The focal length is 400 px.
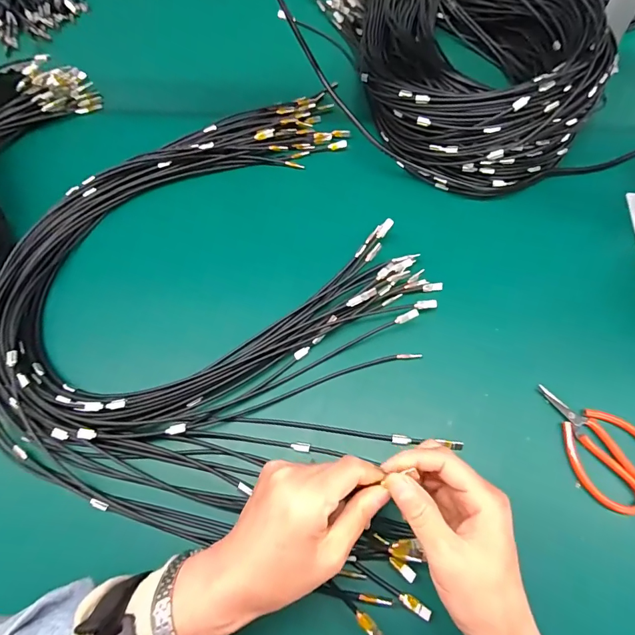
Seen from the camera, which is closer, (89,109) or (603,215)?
(603,215)

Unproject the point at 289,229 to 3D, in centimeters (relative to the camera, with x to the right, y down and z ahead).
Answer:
(-4.3, -14.0, 61.0)

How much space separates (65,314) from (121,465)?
193mm

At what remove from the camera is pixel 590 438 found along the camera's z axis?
353 millimetres

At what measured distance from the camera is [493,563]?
23.2 cm

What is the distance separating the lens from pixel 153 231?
524mm

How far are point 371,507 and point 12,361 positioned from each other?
373mm

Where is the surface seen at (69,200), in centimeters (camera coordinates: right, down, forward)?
(-30.7, -14.8, 49.6)

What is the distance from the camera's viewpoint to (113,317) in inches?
19.80

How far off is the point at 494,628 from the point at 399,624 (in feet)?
0.344

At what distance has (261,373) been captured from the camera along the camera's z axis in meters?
0.402

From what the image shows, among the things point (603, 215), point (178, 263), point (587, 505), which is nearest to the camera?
point (587, 505)

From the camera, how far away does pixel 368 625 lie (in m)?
0.270

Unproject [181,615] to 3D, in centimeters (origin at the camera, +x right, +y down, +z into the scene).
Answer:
(-8.1, 17.7, 25.2)

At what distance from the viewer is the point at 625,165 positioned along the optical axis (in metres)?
0.460

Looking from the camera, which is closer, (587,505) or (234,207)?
(587,505)

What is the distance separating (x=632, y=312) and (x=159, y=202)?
566mm

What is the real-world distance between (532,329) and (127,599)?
0.412m

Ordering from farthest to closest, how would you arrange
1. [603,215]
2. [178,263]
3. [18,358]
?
[178,263], [603,215], [18,358]

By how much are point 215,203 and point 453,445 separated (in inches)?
16.91

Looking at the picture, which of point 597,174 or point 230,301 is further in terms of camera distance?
point 230,301

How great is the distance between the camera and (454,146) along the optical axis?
44.5cm

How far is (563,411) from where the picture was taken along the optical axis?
363mm
